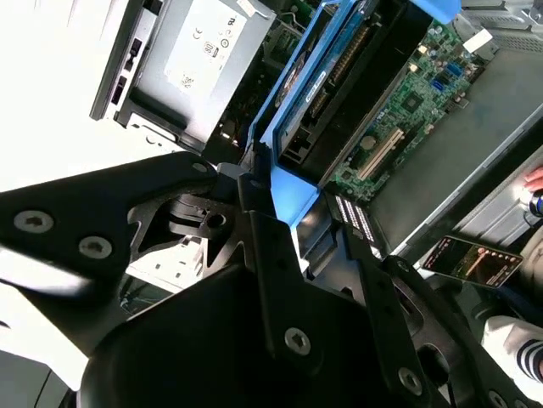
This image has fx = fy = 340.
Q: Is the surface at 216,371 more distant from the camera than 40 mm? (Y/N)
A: Y
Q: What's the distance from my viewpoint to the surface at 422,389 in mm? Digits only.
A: 70
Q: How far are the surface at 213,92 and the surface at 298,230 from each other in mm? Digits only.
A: 195
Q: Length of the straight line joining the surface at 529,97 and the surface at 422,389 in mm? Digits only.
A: 351
